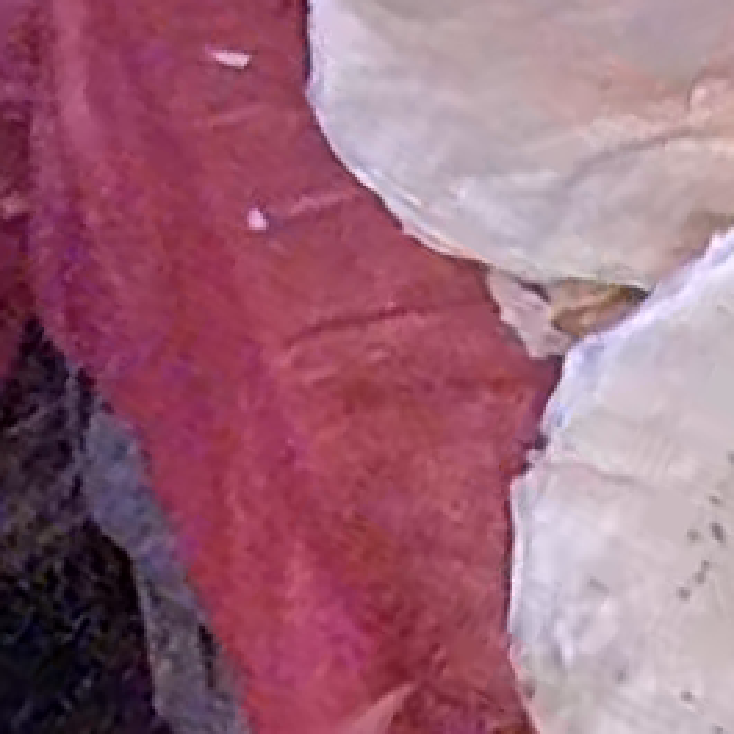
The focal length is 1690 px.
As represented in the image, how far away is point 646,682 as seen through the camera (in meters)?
0.567

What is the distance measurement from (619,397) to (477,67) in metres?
0.219

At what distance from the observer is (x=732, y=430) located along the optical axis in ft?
2.060

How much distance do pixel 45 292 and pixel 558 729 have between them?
79.1 cm

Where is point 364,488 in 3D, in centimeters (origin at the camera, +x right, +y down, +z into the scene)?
(-0.1, 4.5, 64.0)

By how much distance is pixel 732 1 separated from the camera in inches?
31.41

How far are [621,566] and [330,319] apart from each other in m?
0.173

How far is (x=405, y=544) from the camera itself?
2.030 ft

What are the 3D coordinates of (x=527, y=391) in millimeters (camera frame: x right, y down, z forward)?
(63, 9, 657)

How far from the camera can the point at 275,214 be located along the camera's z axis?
2.426ft

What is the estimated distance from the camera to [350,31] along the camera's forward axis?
0.812 meters

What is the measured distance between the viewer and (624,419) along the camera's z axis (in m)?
0.629

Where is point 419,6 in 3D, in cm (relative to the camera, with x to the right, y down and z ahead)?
(2.6, -17.8, 82.2)

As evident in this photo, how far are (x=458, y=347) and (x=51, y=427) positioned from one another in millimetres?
730

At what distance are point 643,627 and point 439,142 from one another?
0.854 ft

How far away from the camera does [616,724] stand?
55.7cm

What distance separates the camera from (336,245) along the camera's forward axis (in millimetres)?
722
